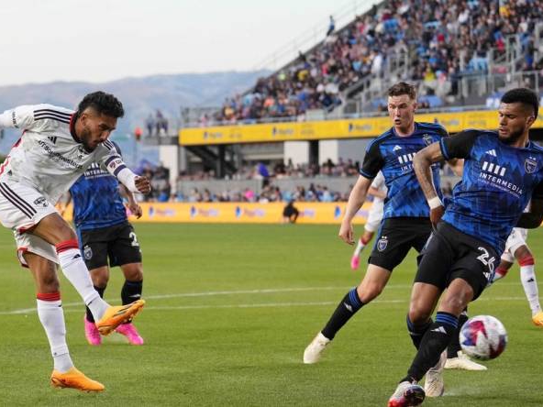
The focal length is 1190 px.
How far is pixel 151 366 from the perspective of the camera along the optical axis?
421 inches

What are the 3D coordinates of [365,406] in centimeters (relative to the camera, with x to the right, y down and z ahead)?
(67, 144, 847)

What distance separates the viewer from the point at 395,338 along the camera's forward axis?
1256 centimetres

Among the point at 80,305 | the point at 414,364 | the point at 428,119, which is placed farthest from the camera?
the point at 428,119

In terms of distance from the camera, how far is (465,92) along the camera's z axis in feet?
169

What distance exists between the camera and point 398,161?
1079 centimetres

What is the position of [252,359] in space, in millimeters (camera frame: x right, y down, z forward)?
(-175, 1453, 11062)

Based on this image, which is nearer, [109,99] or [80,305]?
[109,99]

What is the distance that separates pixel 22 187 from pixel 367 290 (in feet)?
10.4

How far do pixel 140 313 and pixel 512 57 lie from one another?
3861 cm

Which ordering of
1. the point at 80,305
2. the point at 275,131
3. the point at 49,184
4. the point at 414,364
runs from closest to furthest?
the point at 414,364
the point at 49,184
the point at 80,305
the point at 275,131

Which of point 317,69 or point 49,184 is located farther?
point 317,69

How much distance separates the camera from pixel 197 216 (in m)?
56.1

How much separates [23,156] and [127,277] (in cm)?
364

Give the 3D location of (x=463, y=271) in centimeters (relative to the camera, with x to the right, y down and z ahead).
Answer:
(134, 48, 834)

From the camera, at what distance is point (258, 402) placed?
8.65m

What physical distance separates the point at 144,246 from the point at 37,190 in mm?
24596

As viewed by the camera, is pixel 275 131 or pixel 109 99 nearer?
pixel 109 99

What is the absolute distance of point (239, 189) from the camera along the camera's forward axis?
6212 cm

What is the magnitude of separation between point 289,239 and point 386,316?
2168 centimetres

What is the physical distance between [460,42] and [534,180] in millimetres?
47438

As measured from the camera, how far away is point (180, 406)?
848cm

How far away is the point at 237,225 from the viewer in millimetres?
49154
